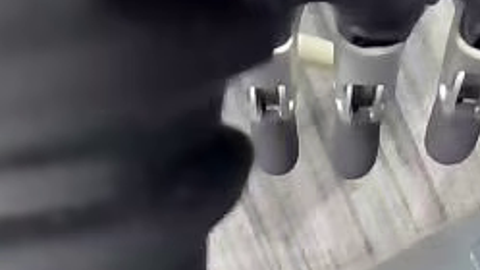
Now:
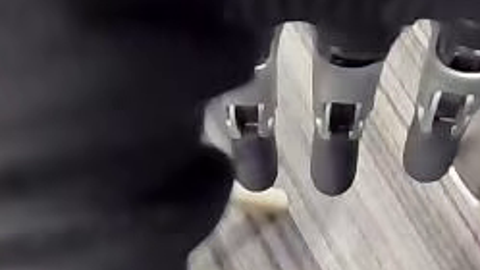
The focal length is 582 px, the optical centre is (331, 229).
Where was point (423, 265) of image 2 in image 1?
out of view
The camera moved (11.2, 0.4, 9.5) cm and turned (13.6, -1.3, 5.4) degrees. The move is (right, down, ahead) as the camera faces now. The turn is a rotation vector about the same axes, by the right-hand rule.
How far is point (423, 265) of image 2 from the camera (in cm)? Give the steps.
In image 1: out of view, so can't triangulate
Depth by eye ~ 50.9 cm
